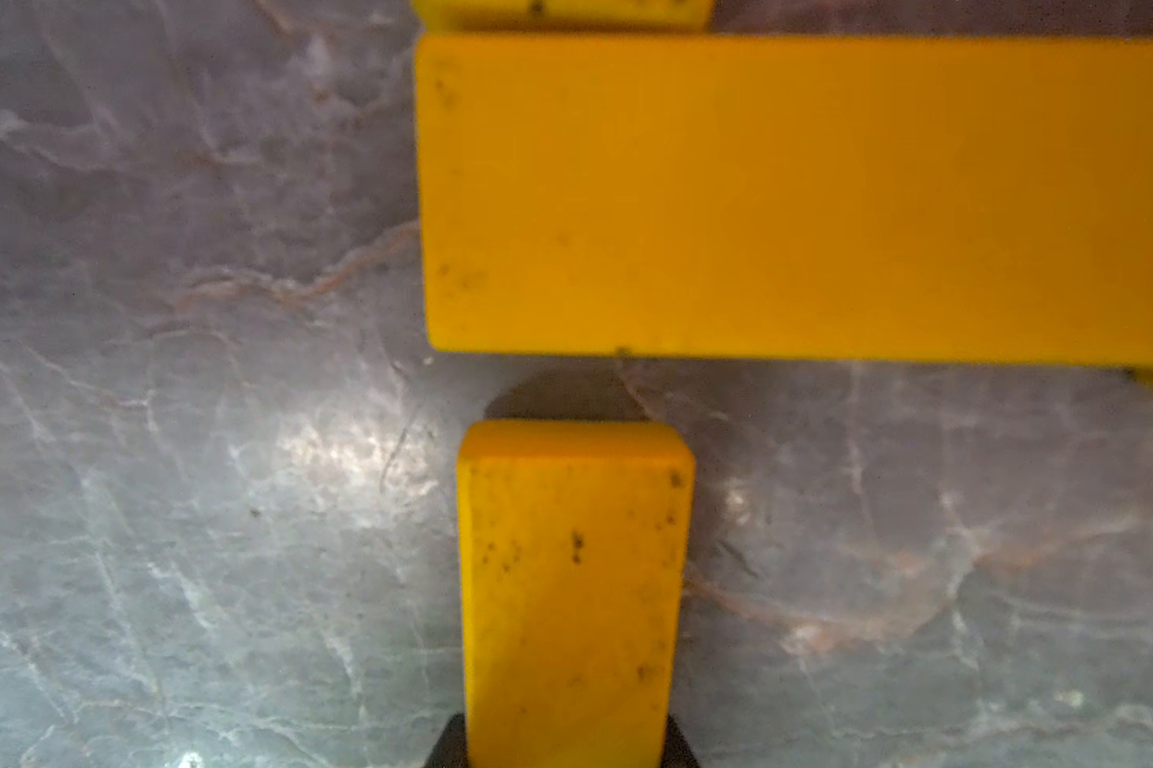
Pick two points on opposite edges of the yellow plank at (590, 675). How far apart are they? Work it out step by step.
Actual span ≈ 2.7 cm
Edge pixels: (465, 675), (670, 675)
Span in the image = 670 - 465 = 205 px
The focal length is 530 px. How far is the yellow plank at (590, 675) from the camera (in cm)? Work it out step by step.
Depth = focal length × actual span / span in the image = 530 × 2.7 / 205 = 7.0 cm
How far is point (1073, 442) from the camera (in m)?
0.077
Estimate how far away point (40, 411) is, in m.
0.082
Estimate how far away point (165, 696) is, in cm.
9.8
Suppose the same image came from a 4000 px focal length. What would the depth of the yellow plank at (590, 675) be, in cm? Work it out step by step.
Depth = focal length × actual span / span in the image = 4000 × 2.7 / 205 = 52.7 cm
